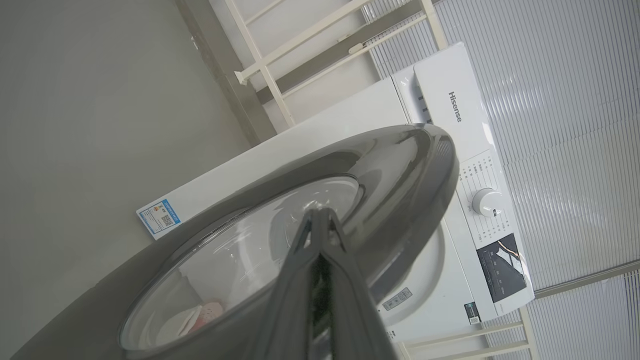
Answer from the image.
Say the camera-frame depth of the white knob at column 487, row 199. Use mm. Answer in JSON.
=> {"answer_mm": 454}
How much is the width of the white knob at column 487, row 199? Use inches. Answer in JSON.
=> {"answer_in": 2.1}
